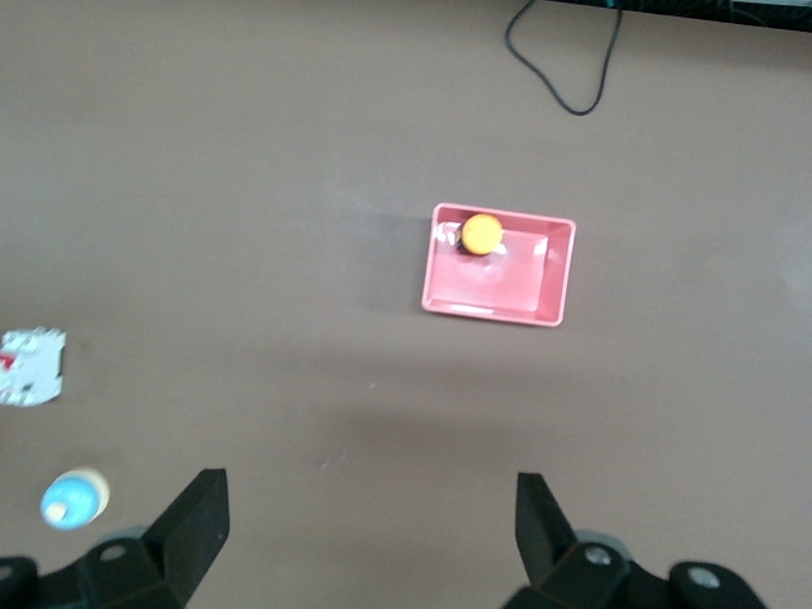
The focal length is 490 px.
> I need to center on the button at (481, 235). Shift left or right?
Right, that's it.
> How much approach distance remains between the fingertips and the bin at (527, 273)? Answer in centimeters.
Estimated 41.2 centimeters.
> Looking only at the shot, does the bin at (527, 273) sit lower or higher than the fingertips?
In the shot, the bin at (527, 273) appears higher than the fingertips.
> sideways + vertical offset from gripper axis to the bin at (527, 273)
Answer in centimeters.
Go 15.1 centimeters right and 5.1 centimeters up.
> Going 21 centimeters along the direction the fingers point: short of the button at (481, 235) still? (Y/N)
Y
